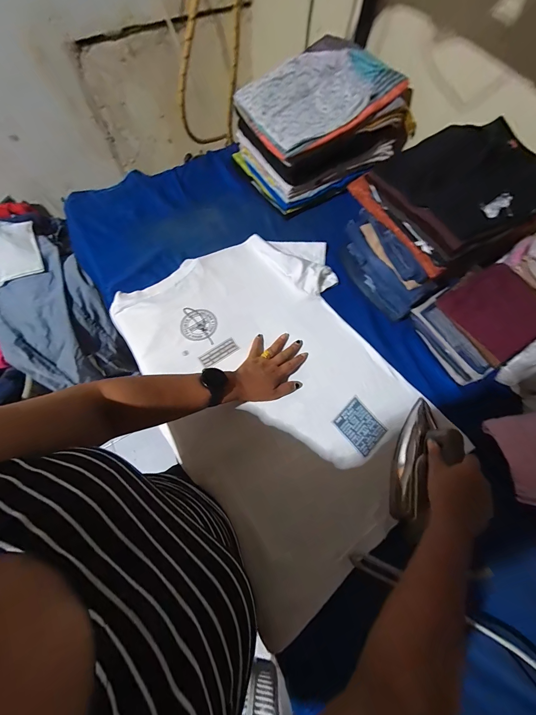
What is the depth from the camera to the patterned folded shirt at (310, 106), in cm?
65.9
